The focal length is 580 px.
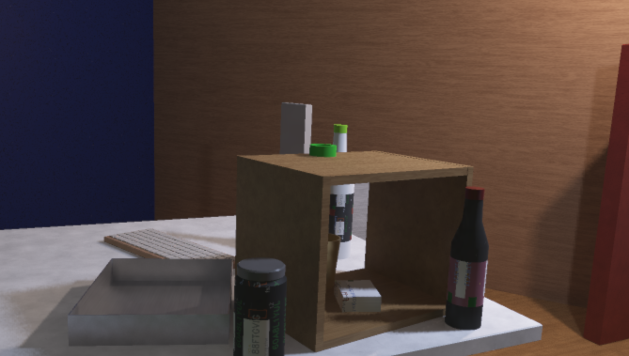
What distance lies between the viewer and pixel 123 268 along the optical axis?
1.09m

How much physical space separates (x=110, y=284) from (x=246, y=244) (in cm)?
29.2

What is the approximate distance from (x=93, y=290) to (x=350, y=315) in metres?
0.42

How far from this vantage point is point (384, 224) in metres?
1.15

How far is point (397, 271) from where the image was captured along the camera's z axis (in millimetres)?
1126

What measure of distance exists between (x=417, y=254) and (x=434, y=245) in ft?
0.15

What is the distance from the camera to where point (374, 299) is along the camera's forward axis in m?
0.96

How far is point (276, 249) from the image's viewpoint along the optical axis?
0.90 meters

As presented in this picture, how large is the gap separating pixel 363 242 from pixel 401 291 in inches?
15.61

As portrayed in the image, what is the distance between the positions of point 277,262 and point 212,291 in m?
0.33

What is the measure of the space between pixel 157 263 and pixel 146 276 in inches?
1.32

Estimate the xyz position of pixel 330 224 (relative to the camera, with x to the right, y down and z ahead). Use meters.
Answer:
(0.036, 0.103, 1.295)

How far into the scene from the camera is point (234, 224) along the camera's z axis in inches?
63.20

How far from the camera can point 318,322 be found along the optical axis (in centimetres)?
82.9

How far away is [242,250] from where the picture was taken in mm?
997

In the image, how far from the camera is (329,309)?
3.173 feet

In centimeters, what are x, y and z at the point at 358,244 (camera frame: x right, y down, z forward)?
(11.0, 16.7, 144.2)

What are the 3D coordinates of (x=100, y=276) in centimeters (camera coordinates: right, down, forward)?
(-36.9, 17.0, 99.3)
